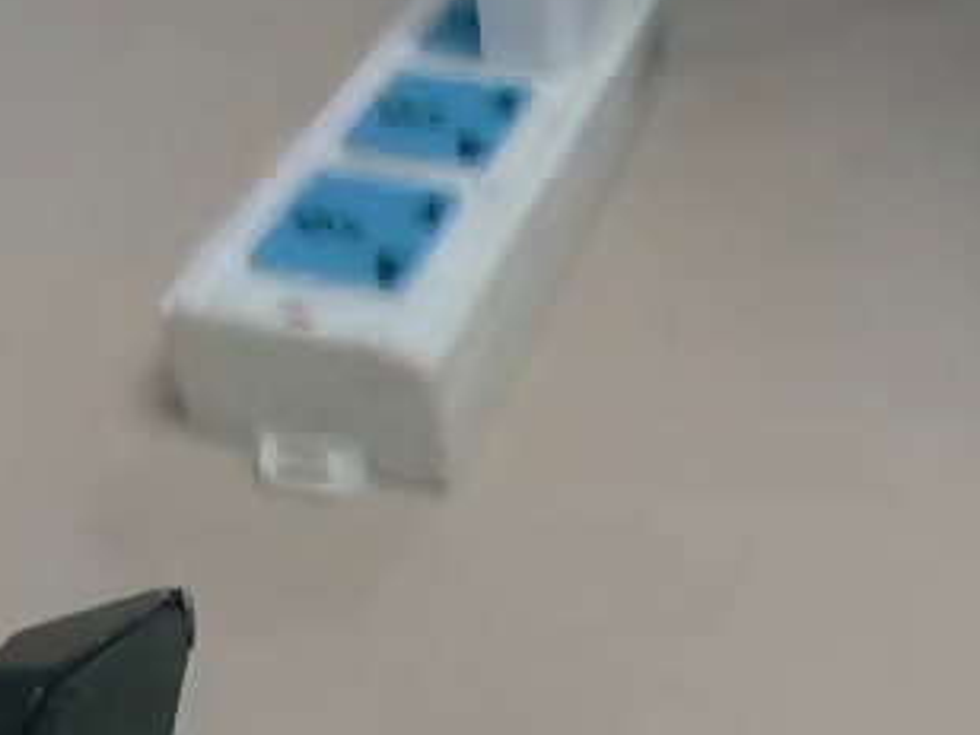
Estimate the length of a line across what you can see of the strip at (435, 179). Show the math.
Actual size ~ 6.1 cm
Edge pixels: (321, 115), (571, 255)
Size in the image = sqrt((571 - 321)**2 + (255 - 115)**2) = 287 px
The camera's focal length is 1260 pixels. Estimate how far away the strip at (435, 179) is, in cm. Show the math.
Depth = focal length * actual size / size in the image = 1260 * 6.1 / 287 = 26.8 cm
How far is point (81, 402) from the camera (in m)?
0.265
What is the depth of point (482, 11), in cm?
27.2
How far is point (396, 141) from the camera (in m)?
0.261
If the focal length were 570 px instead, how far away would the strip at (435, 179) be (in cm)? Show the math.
Depth = focal length * actual size / size in the image = 570 * 6.1 / 287 = 12.1 cm
